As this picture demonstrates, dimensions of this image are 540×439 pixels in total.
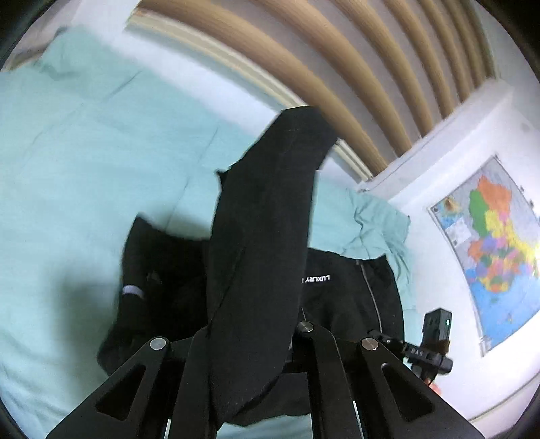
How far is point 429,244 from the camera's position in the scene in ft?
3.16

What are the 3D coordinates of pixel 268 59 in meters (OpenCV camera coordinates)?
(0.007, -0.600, 0.558)

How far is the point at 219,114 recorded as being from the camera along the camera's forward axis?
0.72 meters

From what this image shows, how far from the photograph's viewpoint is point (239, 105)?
0.73 m

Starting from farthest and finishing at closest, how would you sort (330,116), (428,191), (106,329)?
(428,191) → (330,116) → (106,329)

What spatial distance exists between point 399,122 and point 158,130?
107.3cm

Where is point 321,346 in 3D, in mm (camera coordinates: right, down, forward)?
(22, 46, 70)

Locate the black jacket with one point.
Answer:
(263,236)

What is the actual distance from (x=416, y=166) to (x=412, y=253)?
0.52 metres

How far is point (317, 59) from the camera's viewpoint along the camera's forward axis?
574mm

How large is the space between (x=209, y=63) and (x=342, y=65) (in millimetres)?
507

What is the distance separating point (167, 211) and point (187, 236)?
73 mm

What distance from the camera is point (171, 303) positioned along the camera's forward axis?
29.3 centimetres

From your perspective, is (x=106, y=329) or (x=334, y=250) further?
(x=334, y=250)

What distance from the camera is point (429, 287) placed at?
0.88 meters

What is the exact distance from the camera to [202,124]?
0.64m

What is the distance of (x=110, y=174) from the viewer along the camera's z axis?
34.0cm

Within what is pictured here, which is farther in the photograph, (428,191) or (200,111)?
(428,191)

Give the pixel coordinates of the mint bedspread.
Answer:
(84, 161)
